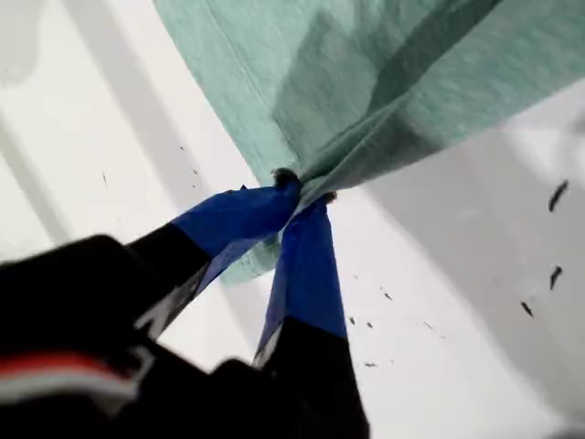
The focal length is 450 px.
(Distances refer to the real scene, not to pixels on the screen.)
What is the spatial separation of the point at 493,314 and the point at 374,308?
0.051 meters

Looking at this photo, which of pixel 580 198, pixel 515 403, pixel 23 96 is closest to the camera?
pixel 580 198

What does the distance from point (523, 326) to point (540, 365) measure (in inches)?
0.77

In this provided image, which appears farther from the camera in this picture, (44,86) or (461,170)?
(44,86)

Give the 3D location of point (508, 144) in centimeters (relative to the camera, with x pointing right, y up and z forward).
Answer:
(7.1, 2.4, 14.6)

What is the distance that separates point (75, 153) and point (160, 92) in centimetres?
9.2

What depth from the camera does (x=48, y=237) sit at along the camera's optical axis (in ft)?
1.138

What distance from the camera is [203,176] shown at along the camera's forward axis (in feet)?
0.753

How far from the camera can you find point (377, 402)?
0.241 metres

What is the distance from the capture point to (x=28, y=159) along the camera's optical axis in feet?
1.001

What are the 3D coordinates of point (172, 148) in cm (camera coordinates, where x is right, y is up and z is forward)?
(-6.1, 3.7, 23.1)

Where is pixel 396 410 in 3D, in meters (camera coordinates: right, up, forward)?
(0.056, -0.099, 0.236)

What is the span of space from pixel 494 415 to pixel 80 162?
26.3 cm

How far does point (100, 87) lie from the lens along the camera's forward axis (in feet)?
0.769

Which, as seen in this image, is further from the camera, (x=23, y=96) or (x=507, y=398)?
(x=23, y=96)

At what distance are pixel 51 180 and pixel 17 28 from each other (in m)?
0.098

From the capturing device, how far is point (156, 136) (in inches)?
9.18

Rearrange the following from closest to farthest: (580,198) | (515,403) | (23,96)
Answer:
(580,198) < (515,403) < (23,96)

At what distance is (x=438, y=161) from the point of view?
16.0 cm

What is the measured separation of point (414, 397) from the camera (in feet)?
0.735

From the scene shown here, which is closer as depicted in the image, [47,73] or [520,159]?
[520,159]

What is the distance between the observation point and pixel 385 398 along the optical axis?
235 millimetres

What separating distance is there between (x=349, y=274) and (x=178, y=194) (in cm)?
10.4
